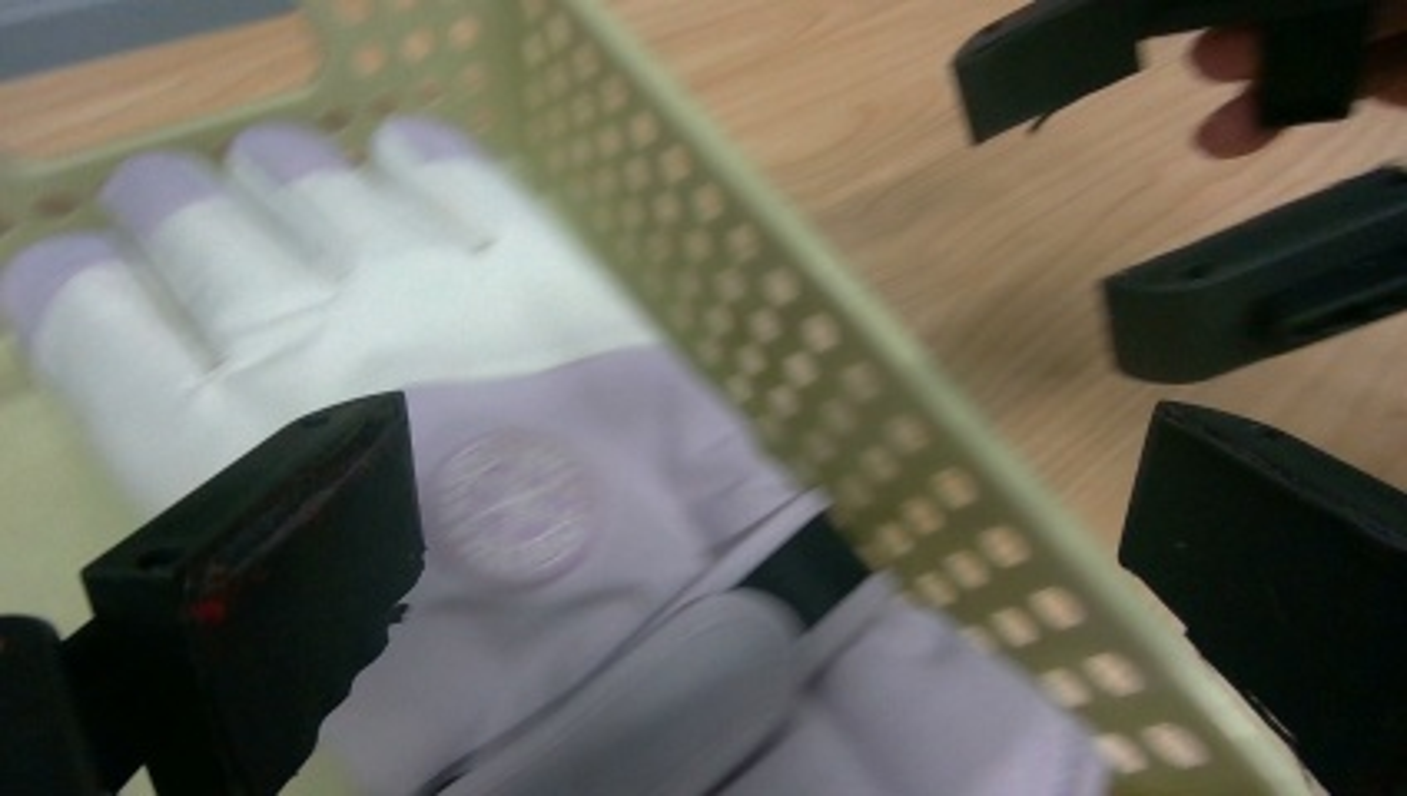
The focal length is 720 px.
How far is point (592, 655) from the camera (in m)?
0.130
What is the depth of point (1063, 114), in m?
0.327
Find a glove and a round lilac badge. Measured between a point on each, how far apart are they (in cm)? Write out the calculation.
Glove: pixel (310, 286), depth ≈ 15.2 cm
Round lilac badge: pixel (509, 505), depth ≈ 13.3 cm
Offset across the image ≈ 6.5 cm
Depth offset = 15.2 - 13.3 = 1.9 cm
Straight-line distance = √(offset across the image² + depth offset²) = √(6.5² + 1.9²) = 6.8 cm
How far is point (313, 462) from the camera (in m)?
0.069
